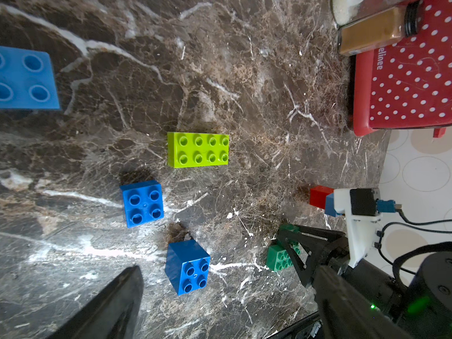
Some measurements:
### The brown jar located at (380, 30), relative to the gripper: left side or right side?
Right, judging by the image.

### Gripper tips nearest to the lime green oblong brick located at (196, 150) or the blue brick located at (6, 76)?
I'd say the lime green oblong brick.

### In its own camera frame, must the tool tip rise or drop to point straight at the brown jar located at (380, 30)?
Camera frame says up.

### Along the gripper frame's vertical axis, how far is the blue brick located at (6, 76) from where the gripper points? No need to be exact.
It's 0.08 m up.

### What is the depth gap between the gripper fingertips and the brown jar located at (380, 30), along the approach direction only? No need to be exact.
Approx. 0.30 m.

